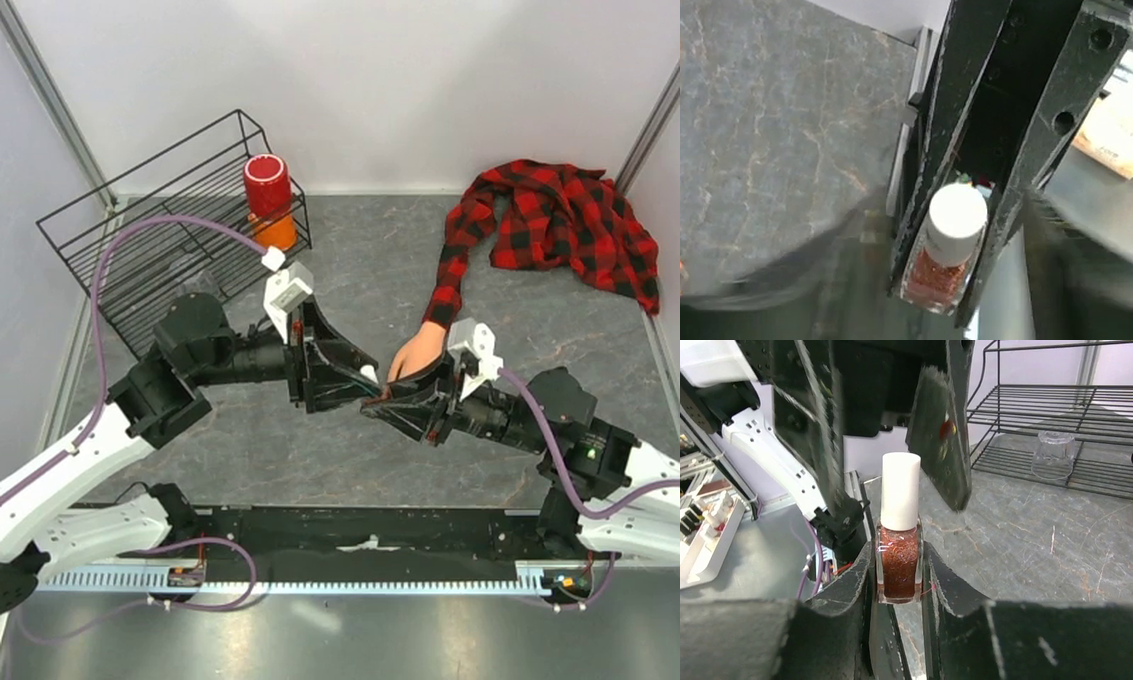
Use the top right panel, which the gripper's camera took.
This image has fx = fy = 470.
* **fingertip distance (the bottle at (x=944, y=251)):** 21 millimetres
